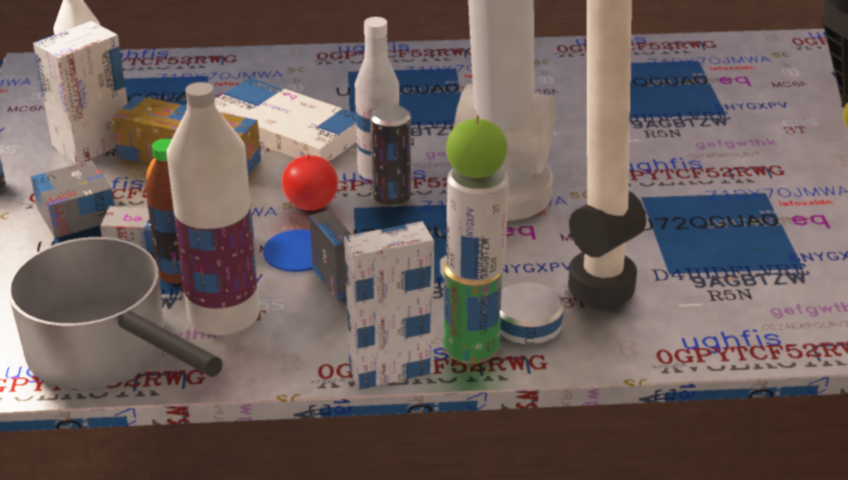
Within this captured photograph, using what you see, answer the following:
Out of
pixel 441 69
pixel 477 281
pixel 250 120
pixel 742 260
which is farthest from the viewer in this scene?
pixel 441 69

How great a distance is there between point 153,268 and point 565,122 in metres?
0.729

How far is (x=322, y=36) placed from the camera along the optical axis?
372.0 centimetres

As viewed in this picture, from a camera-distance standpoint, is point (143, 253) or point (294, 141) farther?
point (294, 141)

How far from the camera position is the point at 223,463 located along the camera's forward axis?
2355 mm

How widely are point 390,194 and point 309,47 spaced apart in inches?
19.90

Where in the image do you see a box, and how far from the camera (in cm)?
(390, 304), 147.9 cm

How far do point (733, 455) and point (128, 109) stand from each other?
1.208 meters

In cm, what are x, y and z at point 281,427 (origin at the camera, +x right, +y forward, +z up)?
(-25.8, 243.0, -33.9)

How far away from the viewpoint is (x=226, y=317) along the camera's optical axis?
160.3 cm

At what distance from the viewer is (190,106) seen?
147.4cm

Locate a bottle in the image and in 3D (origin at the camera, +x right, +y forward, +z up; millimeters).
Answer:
(213, 218), at (-238, 1520, 24)

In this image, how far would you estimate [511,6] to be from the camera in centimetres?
161.4

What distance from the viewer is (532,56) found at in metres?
1.701

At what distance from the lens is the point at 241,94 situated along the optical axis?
2039mm

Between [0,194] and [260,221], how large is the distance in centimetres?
37.4

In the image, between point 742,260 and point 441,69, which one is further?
point 441,69

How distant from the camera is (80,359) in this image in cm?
150.9

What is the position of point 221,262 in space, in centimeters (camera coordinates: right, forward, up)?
(-23.5, 155.7, -2.6)
